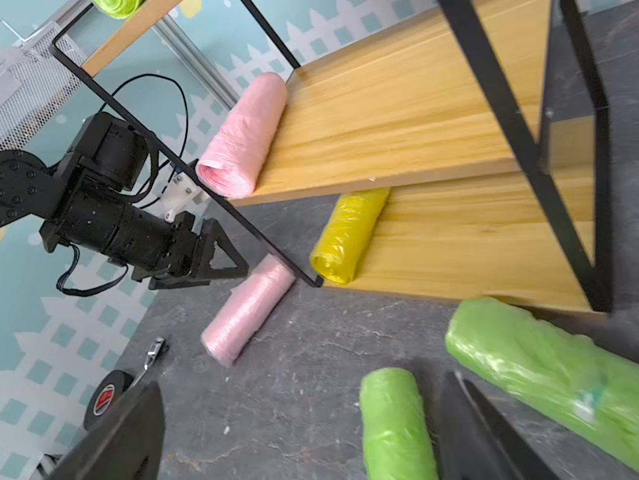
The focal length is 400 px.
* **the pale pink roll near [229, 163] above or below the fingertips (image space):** above
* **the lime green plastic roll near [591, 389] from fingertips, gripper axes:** 18.0 centimetres to the right, then 12.7 centimetres down, then 10.9 centimetres forward
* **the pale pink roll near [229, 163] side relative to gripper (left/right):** left
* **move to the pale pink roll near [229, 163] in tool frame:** 6.3 centimetres to the left, then 6.0 centimetres down, then 27.7 centimetres forward
